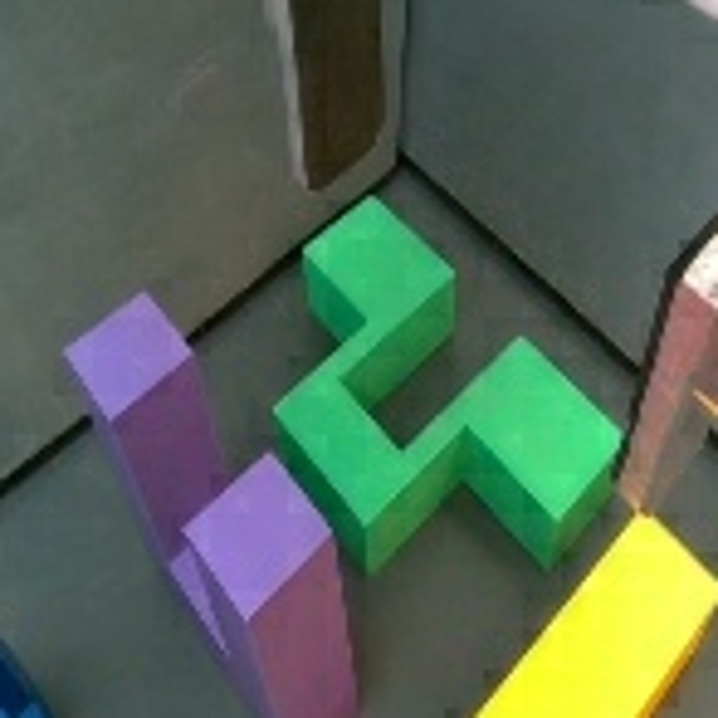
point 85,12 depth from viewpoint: 0.367 meters
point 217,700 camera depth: 0.293 meters
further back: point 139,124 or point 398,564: point 139,124
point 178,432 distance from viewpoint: 0.260 meters
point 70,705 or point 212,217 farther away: point 212,217
